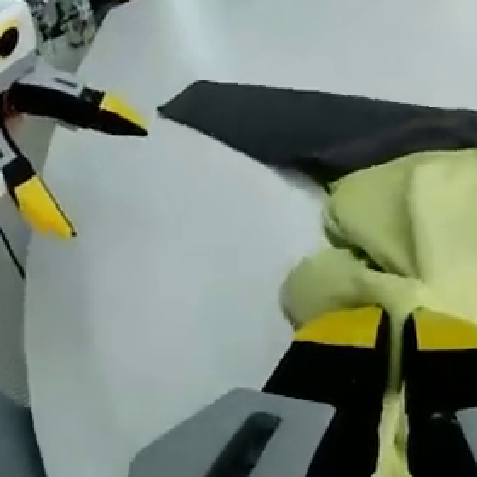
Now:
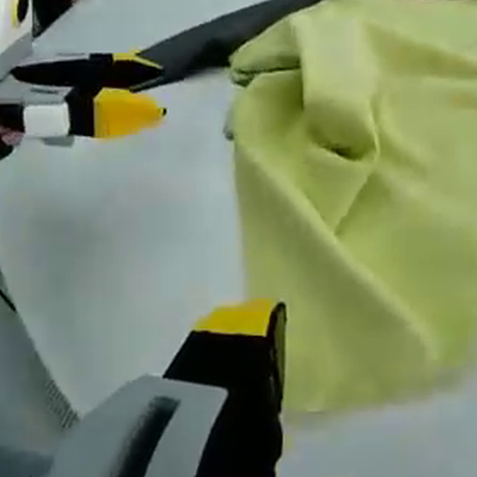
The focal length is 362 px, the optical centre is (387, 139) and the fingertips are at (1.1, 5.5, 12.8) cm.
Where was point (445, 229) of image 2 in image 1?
out of view
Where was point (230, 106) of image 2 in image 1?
[299, 264]
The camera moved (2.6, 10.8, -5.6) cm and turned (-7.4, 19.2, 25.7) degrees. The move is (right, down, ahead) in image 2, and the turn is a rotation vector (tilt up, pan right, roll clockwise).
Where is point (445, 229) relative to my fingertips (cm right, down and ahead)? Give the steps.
Match in image 1: out of view, so can't triangulate
Estimated depth ≈ 15.8 cm
Right of the camera = (x - centre x) · depth / focal length = (445 - 387) · 15.8 / 362 = 2.5 cm
Down from the camera = (y - centre y) · depth / focal length = (229 - 139) · 15.8 / 362 = 3.9 cm
Offset = (right, down, depth) - fingertips = (2.5, 3.9, 15.8) - (1.1, 5.5, 12.8) = (1.4, -1.6, 3.0) cm
Between the fingers? no
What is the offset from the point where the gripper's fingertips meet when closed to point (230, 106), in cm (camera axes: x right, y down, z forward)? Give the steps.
Match in image 1: (299, 264)
Lens distortion: large, but it has little effect on this depth
Without the rotation = (299, 264) rotated by (7.4, -19.2, -25.7) degrees = (227, 282)
Shift in y = 282 - 106 = 176 px
Pixels from centre = 282 - 139 = 143 px
Depth = (focal length · move down - pixels from centre · move ahead) / shift = (362 · 10.8 - 143 · (-5.6)) / 176 = (3909.6 - (-800.8)) / 176 = 4710.4 / 176 = 26.8 cm
Right of the camera ≈ -12.5 cm
Down from the camera ≈ -2.6 cm
Offset = (right, down, depth) - fingertips = (-12.5, -2.6, 26.8) - (1.1, 5.5, 12.8) = (-13.6, -8.1, 14.0) cm
Between the fingers? no
